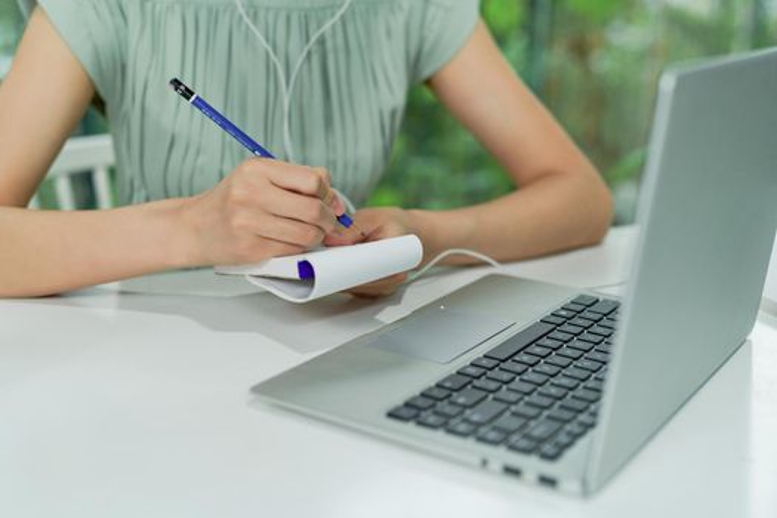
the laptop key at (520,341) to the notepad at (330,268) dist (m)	0.18
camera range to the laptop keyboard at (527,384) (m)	1.18
